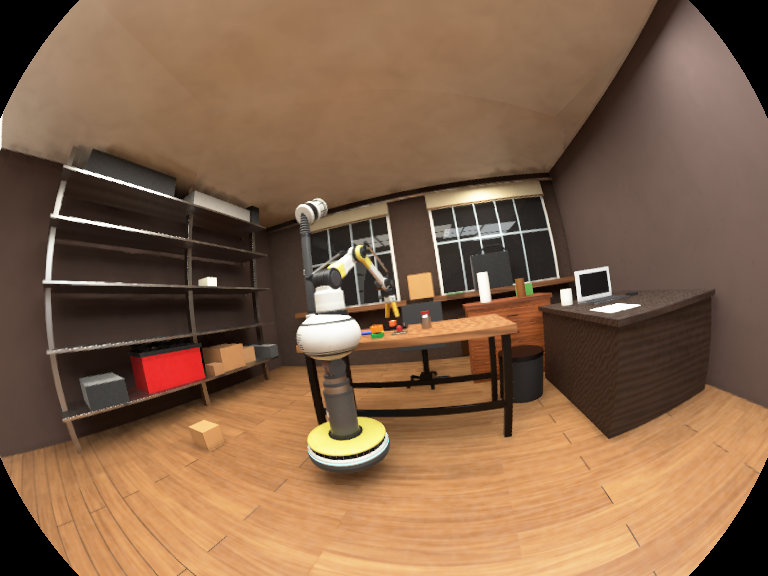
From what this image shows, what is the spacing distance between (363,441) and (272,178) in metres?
2.99

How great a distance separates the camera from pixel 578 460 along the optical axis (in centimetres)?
81.8

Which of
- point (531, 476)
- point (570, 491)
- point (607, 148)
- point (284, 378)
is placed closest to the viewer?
point (570, 491)

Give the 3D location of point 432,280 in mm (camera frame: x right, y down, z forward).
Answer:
(713, -110, 3675)

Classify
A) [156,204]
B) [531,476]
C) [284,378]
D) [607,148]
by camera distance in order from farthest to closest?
[284,378]
[156,204]
[607,148]
[531,476]

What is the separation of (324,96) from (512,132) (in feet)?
6.76

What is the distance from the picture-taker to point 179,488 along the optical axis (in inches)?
31.32

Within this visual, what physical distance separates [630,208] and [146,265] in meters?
5.19

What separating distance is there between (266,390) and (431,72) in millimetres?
3841

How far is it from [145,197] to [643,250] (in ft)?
16.04

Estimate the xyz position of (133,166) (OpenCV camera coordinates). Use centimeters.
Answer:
(-249.7, -121.1, 141.1)

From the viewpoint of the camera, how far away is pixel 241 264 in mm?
3678

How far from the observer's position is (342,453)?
40.80 inches

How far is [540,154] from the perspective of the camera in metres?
2.68

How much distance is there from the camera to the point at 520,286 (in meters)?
2.40

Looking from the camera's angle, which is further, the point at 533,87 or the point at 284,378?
the point at 284,378

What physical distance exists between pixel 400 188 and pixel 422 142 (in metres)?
1.23

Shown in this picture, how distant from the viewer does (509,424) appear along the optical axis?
1.29 meters

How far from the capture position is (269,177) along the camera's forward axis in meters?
2.71

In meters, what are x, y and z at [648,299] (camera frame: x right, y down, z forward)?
(1.818, 0.079, 1.053)

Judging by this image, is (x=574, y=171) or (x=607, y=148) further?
(x=574, y=171)

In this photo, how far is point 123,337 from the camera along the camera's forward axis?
160.2 cm

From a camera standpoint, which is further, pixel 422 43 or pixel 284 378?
pixel 284 378
